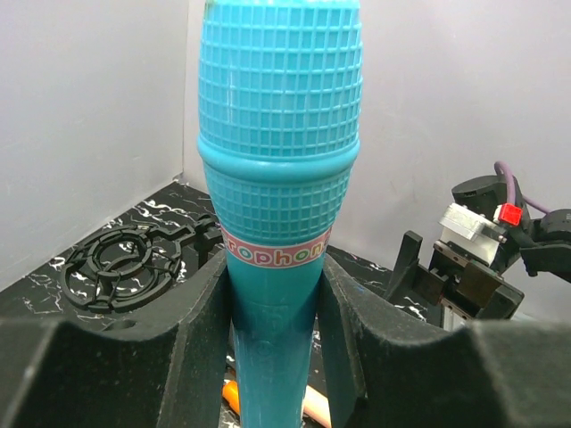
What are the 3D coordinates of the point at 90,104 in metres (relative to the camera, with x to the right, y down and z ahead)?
(-0.343, -0.204, 0.631)

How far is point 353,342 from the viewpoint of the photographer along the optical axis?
0.07m

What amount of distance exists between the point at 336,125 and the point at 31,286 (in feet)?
2.34

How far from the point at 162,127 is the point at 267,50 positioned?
2.741ft

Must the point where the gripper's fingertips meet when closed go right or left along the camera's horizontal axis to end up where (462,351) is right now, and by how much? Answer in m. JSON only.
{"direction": "right", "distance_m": 0.022}

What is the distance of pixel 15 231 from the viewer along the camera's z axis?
58.7cm

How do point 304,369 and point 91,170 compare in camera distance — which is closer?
point 304,369

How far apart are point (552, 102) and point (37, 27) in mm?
797

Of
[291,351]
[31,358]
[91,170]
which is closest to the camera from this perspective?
[31,358]

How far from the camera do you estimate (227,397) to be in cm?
49.9

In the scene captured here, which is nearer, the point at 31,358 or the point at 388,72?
the point at 31,358

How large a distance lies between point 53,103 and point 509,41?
73.8cm

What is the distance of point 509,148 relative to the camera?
0.61m

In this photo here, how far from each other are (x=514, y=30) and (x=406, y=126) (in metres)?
0.21

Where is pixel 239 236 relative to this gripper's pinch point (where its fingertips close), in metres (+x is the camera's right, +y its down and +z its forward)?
(-0.009, -0.013, -0.050)

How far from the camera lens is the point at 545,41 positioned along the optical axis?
0.52m

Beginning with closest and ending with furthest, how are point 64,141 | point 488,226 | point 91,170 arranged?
point 488,226 → point 64,141 → point 91,170

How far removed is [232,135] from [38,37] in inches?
23.65

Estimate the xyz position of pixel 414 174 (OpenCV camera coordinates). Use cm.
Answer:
(27.4, -8.6, 70.5)

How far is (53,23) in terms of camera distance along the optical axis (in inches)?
20.46

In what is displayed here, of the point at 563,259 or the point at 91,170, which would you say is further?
the point at 91,170

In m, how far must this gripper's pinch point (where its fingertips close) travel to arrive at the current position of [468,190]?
0.37

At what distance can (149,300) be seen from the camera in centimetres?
28.7

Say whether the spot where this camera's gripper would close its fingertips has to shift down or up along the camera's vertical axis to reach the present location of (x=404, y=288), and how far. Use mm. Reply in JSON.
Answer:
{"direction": "down", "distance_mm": 75}

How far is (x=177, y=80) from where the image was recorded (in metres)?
0.82

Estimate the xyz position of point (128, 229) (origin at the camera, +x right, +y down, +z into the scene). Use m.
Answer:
(-0.139, 0.012, 0.320)

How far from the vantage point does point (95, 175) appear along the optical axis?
0.70 m
